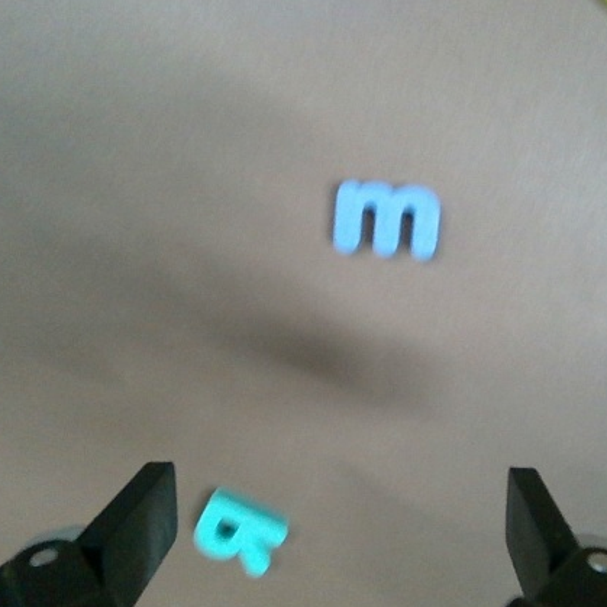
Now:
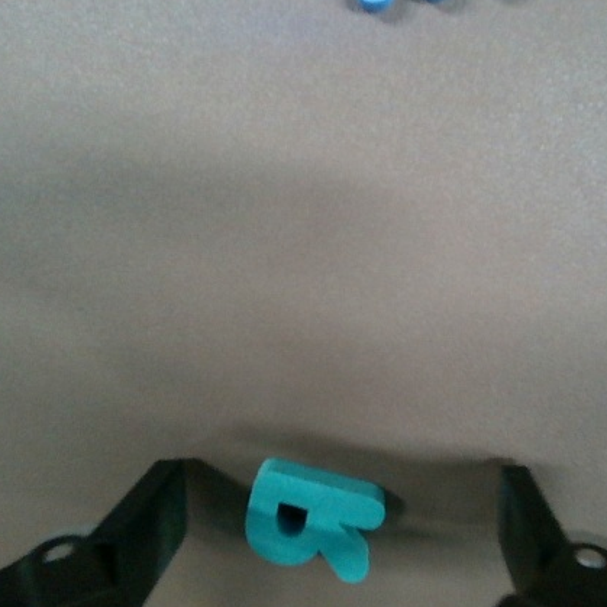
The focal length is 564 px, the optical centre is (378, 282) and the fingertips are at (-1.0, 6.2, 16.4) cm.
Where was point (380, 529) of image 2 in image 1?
[280, 545]
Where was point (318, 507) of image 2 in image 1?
[245, 526]
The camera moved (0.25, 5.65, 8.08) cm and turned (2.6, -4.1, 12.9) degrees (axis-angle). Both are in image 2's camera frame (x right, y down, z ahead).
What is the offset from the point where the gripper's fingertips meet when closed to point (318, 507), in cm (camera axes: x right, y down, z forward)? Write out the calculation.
Match in image 1: (245, 526)
Lens distortion: small
With the camera's turn undone = (245, 526) rotated by (-2.6, 4.1, -12.9) degrees = (345, 573)
Shift in y = 573 - 507 = 66 px
Pixels from centre = 573 - 282 = 291 px
Depth = (focal length * move down - pixels from centre * move ahead) / shift = (564 * 5.65 - 291 * 8.08) / 66 = (3186.6 - 2351.28) / 66 = 835.32 / 66 = 12.7 cm
Right of the camera = (x - centre x) * depth / focal length = (318 - 378) * 12.7 / 564 = -1.4 cm
Down from the camera = (y - centre y) * depth / focal length = (507 - 282) * 12.7 / 564 = 5.1 cm
From the fingertips = (right, down, depth) - fingertips = (-1.4, 5.1, 12.7) - (-1.0, 6.2, 16.4) = (-0.4, -1.1, -3.7) cm
Is that point where the fingertips would close? maybe
